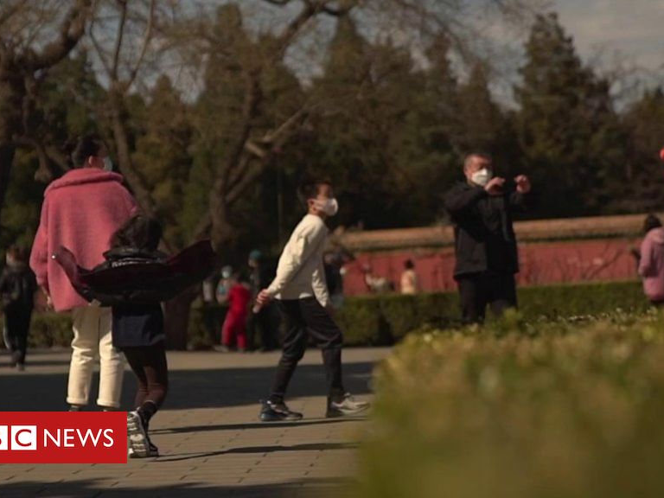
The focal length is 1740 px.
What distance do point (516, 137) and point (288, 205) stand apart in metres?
14.5

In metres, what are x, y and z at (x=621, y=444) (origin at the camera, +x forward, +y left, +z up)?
(2.91, -0.49, -0.33)

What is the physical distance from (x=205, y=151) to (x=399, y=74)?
35044 mm

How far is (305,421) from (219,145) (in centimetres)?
4424

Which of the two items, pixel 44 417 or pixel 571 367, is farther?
pixel 44 417

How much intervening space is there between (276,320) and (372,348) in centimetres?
169

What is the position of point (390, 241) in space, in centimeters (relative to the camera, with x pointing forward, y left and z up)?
(5550, -187, 23)

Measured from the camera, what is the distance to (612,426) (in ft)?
9.82

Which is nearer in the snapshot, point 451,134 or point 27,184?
point 27,184

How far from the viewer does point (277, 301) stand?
12.2m

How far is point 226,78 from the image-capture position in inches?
1114

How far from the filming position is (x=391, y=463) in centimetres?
318

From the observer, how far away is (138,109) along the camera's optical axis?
1151 inches

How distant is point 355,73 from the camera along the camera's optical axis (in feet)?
95.5

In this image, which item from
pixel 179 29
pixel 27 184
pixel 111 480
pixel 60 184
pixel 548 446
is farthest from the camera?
pixel 27 184

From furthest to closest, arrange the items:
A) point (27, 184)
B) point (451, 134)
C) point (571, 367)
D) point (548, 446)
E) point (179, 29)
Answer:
point (451, 134)
point (27, 184)
point (179, 29)
point (571, 367)
point (548, 446)

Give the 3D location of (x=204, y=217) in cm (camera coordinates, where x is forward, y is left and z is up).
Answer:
(3033, 222, 55)

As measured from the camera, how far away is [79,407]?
10.9m

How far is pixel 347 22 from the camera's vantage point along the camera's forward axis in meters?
28.2

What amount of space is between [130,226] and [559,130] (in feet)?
232

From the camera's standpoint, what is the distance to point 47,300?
1080 cm

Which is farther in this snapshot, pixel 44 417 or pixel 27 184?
pixel 27 184

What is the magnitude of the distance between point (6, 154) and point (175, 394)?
14.4 metres
